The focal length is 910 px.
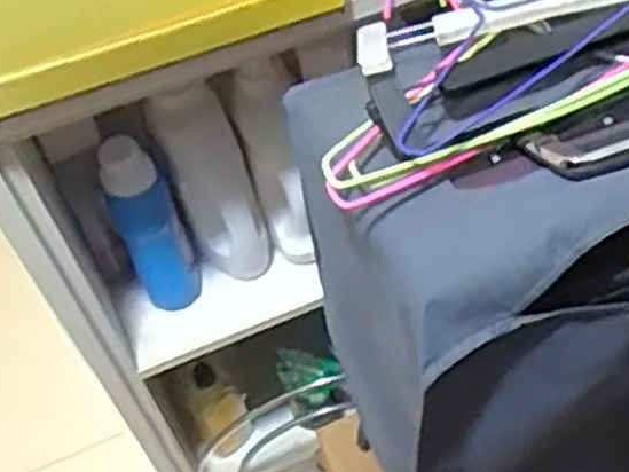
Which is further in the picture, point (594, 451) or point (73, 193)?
point (73, 193)

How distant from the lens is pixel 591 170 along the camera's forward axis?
0.614 metres

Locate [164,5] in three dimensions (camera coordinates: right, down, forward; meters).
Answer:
(-0.111, -0.172, 0.704)

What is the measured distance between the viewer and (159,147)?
3.355 feet

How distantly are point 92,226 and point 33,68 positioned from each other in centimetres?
37.6

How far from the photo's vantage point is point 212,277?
111.2cm

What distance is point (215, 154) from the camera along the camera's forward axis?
40.88 inches

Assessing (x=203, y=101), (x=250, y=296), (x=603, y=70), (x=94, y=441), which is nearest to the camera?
(x=603, y=70)

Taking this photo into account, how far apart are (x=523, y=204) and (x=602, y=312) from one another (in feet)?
0.300

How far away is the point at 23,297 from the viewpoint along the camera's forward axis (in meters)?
1.771

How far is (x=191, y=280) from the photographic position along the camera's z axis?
3.624ft

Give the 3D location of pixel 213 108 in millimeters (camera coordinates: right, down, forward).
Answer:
(-107, -137, 1008)

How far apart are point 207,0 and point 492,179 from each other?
0.859ft

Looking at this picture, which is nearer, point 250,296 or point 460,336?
point 460,336

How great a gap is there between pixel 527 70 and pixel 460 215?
12.5cm

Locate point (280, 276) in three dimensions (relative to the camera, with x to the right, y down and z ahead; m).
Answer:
(-0.041, 0.049, 1.111)

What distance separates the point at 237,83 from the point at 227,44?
0.729 feet

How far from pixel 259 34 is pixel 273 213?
0.350 metres

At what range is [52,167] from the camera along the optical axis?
0.998m

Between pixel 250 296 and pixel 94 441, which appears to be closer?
pixel 250 296

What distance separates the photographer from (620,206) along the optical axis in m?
0.582

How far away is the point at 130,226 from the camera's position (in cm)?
99.3

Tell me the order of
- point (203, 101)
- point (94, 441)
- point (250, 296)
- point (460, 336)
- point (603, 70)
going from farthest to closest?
point (94, 441), point (250, 296), point (203, 101), point (603, 70), point (460, 336)
